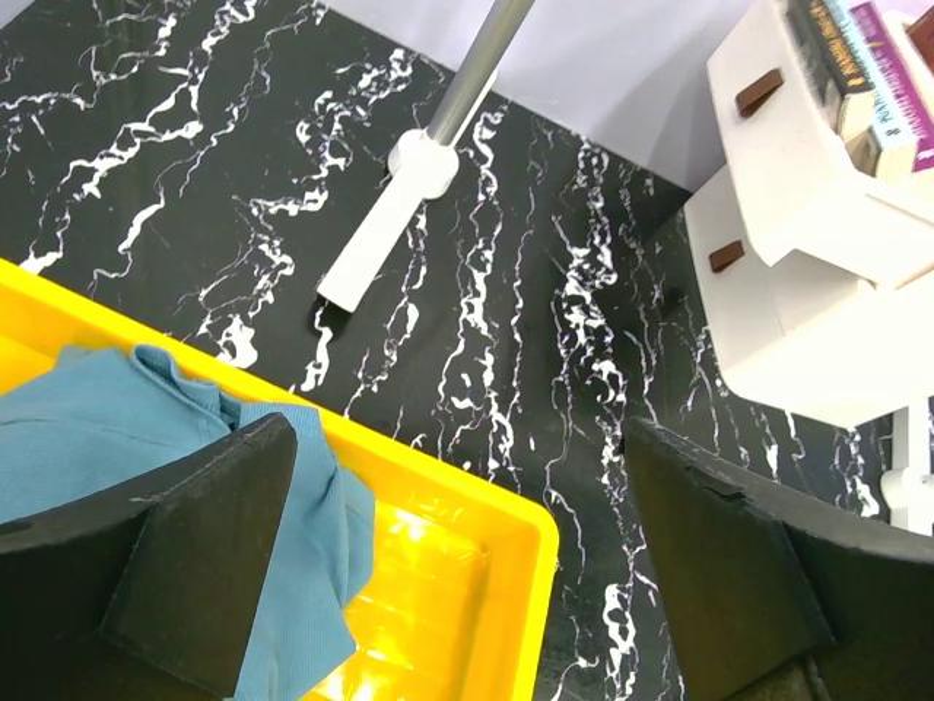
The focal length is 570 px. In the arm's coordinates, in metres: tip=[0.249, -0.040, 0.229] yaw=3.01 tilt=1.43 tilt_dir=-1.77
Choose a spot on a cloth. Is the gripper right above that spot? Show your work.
Cloth: pixel (108, 416)
Where the gripper would land: (319, 565)
Error right in the picture: about -0.112 m
Error up in the picture: about 0.053 m
Picture right, in the arm's axes = (cos(yaw), sin(yaw)) = (cos(3.01), sin(3.01)) = (-0.991, 0.131)
Picture up, in the arm's axes = (-sin(yaw), cos(yaw)) = (-0.131, -0.991)
Move = error right * picture right + error up * picture up = -0.112 * (-0.991, 0.131) + 0.053 * (-0.131, -0.991) = (0.104, -0.067) m
Goal = tip + move = (0.249, -0.040) + (0.104, -0.067) = (0.353, -0.107) m
Distance to move = sqrt(0.104^2 + (-0.067)^2) = 0.124 m
Lined up (within 0.02 m)? 0.124 >= 0.02, so no
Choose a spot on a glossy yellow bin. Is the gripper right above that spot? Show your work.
Glossy yellow bin: pixel (445, 619)
Where the gripper would land: (319, 565)
Error right in the picture: about 0.084 m
Error up in the picture: about -0.019 m
Picture right, in the arm's axes = (cos(yaw), sin(yaw)) = (cos(3.01), sin(3.01)) = (-0.991, 0.131)
Picture up, in the arm's axes = (-sin(yaw), cos(yaw)) = (-0.131, -0.991)
Move = error right * picture right + error up * picture up = 0.084 * (-0.991, 0.131) + (-0.019) * (-0.131, -0.991) = (-0.081, 0.030) m
Goal = tip + move = (0.249, -0.040) + (-0.081, 0.030) = (0.168, -0.010) m
Distance to move = sqrt((-0.081)^2 + 0.030^2) = 0.086 m
Lined up (within 0.02 m)? 0.086 >= 0.02, so no
